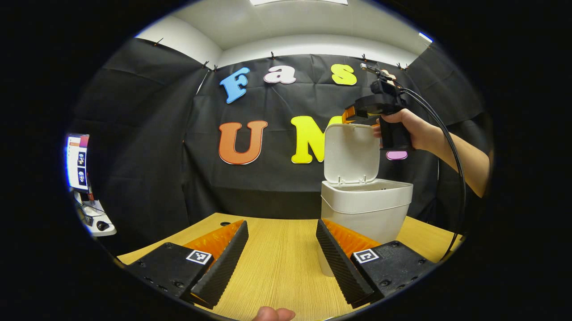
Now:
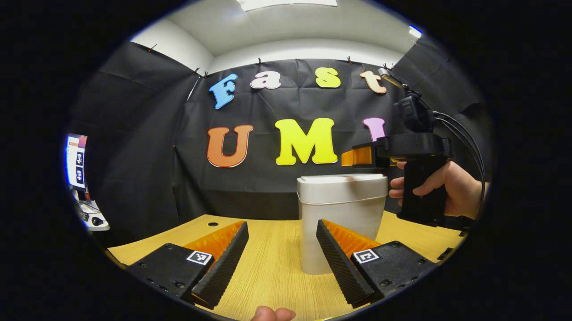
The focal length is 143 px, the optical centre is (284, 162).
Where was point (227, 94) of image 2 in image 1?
[239, 88]
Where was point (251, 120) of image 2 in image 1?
[265, 115]
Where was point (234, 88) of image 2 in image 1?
[246, 82]
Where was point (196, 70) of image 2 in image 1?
[205, 64]
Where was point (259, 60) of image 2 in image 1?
[272, 54]
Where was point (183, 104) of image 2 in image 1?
[192, 98]
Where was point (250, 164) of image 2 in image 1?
[264, 161]
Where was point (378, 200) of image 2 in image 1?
[401, 207]
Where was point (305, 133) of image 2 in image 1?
[322, 130]
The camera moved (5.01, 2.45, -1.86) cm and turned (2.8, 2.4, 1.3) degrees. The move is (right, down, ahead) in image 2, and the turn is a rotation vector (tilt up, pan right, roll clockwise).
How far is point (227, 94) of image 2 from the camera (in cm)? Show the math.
In image 1: (239, 88)
Lens distortion: too large to triangulate
Depth ≈ 82.3 cm
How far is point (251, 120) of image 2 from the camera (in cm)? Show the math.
In image 1: (265, 115)
Lens distortion: too large to triangulate
Depth ≈ 79.8 cm
